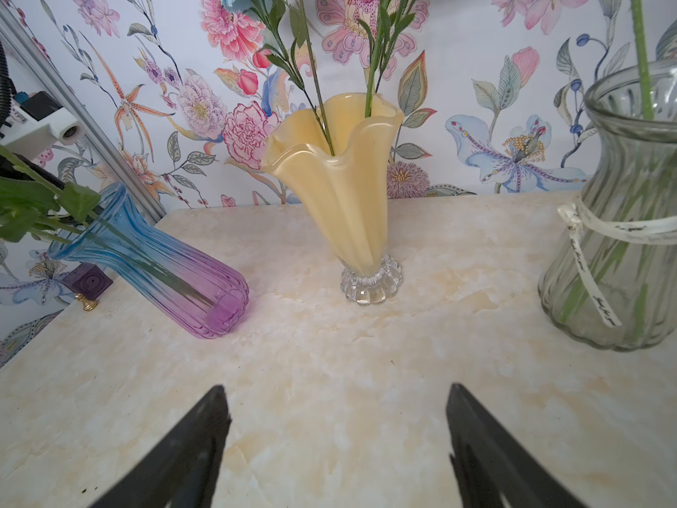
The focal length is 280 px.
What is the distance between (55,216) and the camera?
319mm

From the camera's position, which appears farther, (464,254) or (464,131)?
(464,131)

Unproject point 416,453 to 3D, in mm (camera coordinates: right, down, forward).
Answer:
(74, 173, 273)

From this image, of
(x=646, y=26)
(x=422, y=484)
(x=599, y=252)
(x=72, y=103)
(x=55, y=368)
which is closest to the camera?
(x=599, y=252)

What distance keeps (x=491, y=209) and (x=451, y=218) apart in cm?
6.2

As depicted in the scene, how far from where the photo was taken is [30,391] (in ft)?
1.58

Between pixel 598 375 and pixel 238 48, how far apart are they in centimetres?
62.0

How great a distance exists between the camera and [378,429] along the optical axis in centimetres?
29.4

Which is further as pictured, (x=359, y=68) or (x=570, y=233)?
(x=359, y=68)

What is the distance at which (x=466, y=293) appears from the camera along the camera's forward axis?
0.37 m

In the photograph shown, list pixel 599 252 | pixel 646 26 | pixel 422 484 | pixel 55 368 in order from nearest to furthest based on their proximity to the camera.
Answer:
pixel 599 252 → pixel 422 484 → pixel 646 26 → pixel 55 368

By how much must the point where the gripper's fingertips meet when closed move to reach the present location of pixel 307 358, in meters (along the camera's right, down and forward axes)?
(-0.039, 0.078, 0.274)

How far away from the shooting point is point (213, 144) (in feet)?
2.00

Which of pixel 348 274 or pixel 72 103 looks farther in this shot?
pixel 72 103

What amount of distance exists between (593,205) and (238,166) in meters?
0.60

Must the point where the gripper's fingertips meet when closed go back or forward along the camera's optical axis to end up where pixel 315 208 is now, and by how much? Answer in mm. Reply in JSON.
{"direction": "forward", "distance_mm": 196}

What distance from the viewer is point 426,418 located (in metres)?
0.29

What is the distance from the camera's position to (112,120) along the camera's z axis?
0.66 m

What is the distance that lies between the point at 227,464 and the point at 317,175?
0.991 ft

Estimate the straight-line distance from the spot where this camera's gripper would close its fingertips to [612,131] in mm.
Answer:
233

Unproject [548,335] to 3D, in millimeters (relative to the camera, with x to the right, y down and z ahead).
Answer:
(224, 81, 306)

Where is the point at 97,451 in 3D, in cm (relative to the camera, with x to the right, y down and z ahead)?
(-30.8, 23.5, 37.0)

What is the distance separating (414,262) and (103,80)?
73.7cm

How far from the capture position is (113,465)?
0.35 m

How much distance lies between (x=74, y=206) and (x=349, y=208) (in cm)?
30.1

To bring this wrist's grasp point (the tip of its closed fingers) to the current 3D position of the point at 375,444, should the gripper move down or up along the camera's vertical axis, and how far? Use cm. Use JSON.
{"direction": "down", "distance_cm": 12.7}

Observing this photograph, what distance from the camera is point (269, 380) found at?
366 mm
